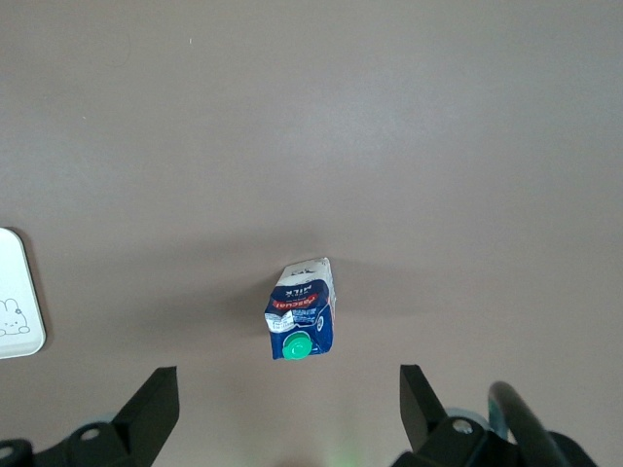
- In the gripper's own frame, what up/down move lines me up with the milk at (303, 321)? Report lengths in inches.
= down 2.7
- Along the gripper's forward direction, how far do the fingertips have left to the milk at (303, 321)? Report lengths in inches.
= 10.2
